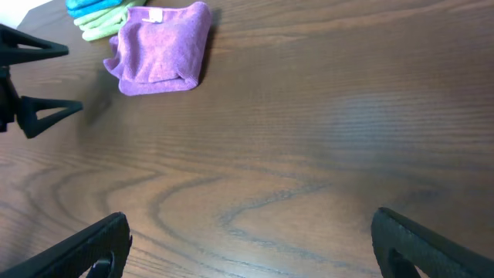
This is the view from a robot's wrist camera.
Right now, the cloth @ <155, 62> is 30.4 cm from the gripper tips.
